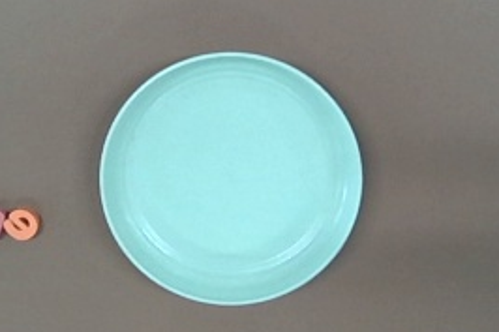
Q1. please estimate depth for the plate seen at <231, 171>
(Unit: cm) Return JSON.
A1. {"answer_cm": 56.8}

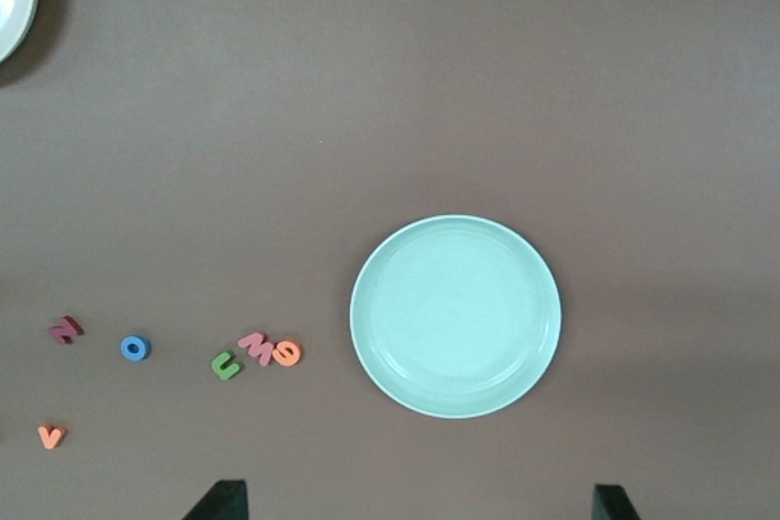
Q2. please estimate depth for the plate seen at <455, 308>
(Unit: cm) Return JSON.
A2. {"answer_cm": 56.9}

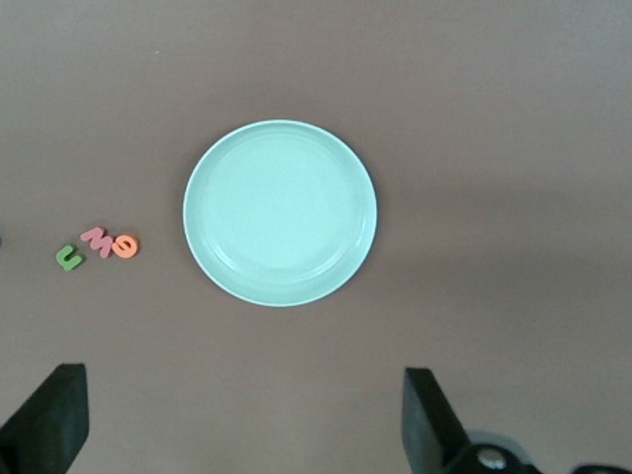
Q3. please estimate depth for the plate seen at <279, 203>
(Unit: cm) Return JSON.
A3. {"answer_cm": 56.8}

